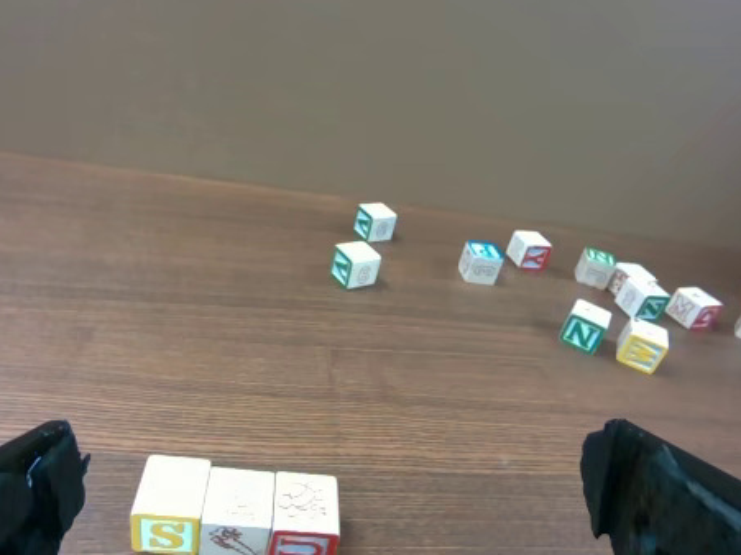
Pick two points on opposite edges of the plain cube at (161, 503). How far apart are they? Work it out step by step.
Actual size ≈ 2.8 cm
Endpoints: (136, 500), (201, 509)
Apparent size = √((201 − 136)² + (509 − 500)²) = 66 px
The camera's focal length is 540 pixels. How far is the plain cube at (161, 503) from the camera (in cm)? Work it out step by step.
Distance from the camera = focal length × actual size ÷ apparent size = 540 × 2.8 ÷ 66 = 22.9 cm
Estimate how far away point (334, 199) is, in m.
0.616
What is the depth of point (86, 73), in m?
0.531
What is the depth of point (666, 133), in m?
0.632
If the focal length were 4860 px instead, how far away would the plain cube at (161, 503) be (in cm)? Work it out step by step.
Distance from the camera = focal length × actual size ÷ apparent size = 4860 × 2.8 ÷ 66 = 206.2 cm
